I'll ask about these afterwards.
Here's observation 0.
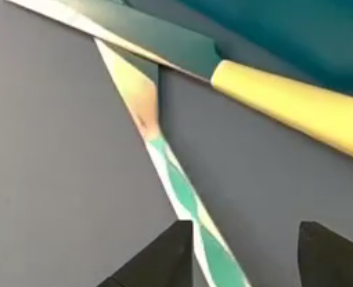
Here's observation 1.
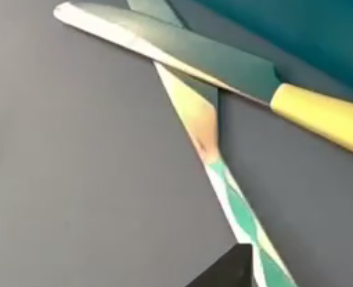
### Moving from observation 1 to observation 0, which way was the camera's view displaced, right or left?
Right.

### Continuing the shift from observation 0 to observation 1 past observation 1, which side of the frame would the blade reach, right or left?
Right.

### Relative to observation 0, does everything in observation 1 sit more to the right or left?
Right.

